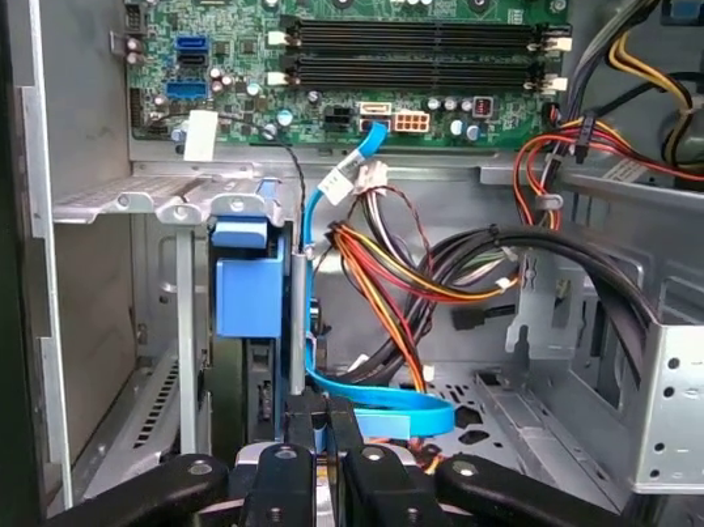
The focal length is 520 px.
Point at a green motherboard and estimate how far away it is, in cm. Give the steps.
Pixel: (299, 17)
Opposite edges: (127, 24), (565, 24)
Span in the image = 565 − 127 = 438 px
Actual span ≈ 24.1 cm
Distance from the camera = focal length × actual span / span in the image = 520 × 24.1 / 438 = 28.6 cm
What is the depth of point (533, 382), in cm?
32.0
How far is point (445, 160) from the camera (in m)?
0.308
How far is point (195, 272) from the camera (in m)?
0.175
